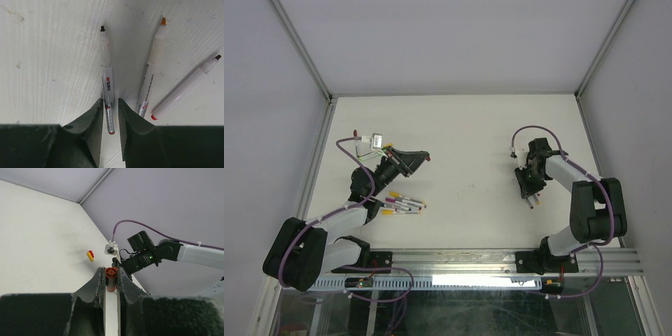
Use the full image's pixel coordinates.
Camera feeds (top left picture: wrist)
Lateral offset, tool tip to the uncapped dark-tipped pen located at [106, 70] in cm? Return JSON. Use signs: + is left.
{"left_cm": 0.4}
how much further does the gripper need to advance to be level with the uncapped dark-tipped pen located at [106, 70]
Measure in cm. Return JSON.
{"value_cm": 0.8}
